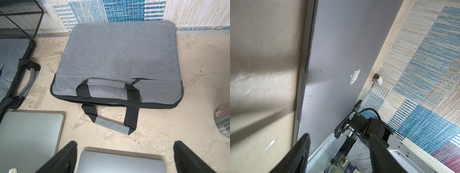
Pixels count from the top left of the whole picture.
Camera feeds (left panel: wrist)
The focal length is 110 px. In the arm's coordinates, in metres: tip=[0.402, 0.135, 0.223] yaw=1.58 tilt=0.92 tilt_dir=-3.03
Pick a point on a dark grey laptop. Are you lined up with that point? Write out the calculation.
Dark grey laptop: pixel (120, 168)
Going straight down, the gripper lands at: (135, 145)
Error right in the picture: about -0.039 m
Error up in the picture: about -0.048 m
Picture right, in the arm's axes = (cos(yaw), sin(yaw)) = (cos(1.58), sin(1.58)) = (-0.009, 1.000)
Picture up, in the arm's axes = (-sin(yaw), cos(yaw)) = (-1.000, -0.009)
Move = error right * picture right + error up * picture up = -0.039 * (-0.009, 1.000) + (-0.048) * (-1.000, -0.009) = (0.048, -0.039) m
Target = tip + move = (0.402, 0.135) + (0.048, -0.039) = (0.450, 0.096) m
Length of the move = sqrt(0.048^2 + (-0.039)^2) = 0.062 m
Lined up (within 0.02 m)? 0.062 >= 0.02, so no
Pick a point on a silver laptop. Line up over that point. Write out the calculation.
Silver laptop: pixel (25, 133)
Going straight down, the gripper lands at: (135, 145)
Error right in the picture: about -0.334 m
Error up in the picture: about 0.025 m
Picture right, in the arm's axes = (cos(yaw), sin(yaw)) = (cos(1.58), sin(1.58)) = (-0.009, 1.000)
Picture up, in the arm's axes = (-sin(yaw), cos(yaw)) = (-1.000, -0.009)
Move = error right * picture right + error up * picture up = -0.334 * (-0.009, 1.000) + 0.025 * (-1.000, -0.009) = (-0.022, -0.334) m
Target = tip + move = (0.402, 0.135) + (-0.022, -0.334) = (0.380, -0.199) m
Length of the move = sqrt((-0.022)^2 + (-0.334)^2) = 0.335 m
Already lined up (within 0.02 m)? 0.335 >= 0.02, so no
